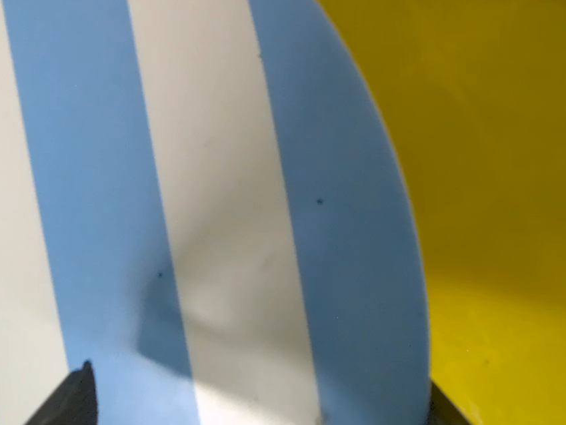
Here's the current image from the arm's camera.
nearest pick (the spot at (117, 19), the spot at (531, 69)): the spot at (117, 19)
estimated 3D distance, the spot at (145, 21) to the spot at (281, 13): 0.028 m
depth reading for the spot at (209, 222): 0.093 m
